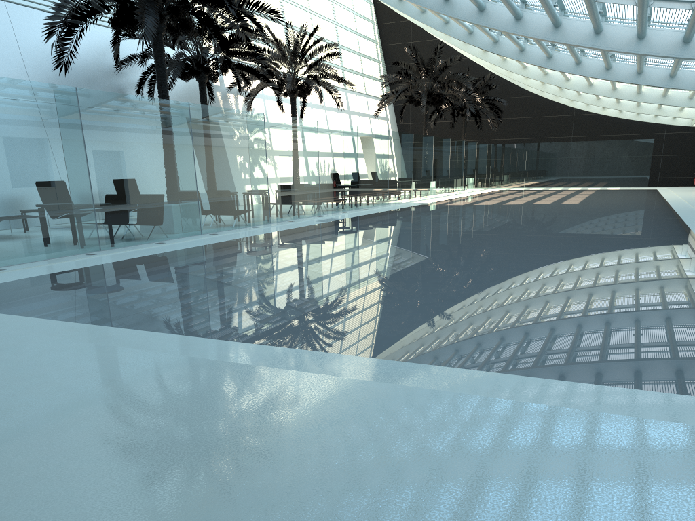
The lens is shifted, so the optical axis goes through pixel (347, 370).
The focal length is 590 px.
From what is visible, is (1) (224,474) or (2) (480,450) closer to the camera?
(1) (224,474)

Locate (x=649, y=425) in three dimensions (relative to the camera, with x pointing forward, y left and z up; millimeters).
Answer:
(3084, -1572, -284)

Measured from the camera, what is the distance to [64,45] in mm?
12407

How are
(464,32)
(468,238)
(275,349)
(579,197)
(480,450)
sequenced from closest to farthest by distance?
(480,450) → (275,349) → (468,238) → (464,32) → (579,197)

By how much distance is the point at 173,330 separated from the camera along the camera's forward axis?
528 centimetres

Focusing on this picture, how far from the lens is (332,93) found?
25373 millimetres

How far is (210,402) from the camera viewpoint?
350 centimetres

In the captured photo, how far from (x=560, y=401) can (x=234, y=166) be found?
11982 millimetres

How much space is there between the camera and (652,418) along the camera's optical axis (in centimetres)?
321

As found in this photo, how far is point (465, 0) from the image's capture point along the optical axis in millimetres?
14808

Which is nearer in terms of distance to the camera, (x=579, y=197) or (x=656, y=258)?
(x=656, y=258)

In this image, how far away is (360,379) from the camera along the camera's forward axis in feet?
12.7

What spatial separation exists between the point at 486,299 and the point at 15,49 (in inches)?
632

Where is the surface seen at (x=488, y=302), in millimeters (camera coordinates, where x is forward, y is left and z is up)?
(6134, -1460, 702)

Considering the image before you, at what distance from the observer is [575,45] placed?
556 inches

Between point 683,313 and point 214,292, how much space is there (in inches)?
195

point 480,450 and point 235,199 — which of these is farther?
point 235,199

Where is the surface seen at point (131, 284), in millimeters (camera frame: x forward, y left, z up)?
(7533, 2752, 1095)

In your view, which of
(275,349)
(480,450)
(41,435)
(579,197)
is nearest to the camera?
(480,450)

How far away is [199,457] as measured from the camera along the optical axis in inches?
111

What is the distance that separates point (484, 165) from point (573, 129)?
593cm

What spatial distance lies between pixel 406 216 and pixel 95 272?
35.4 ft

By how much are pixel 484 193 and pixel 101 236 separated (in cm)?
2603
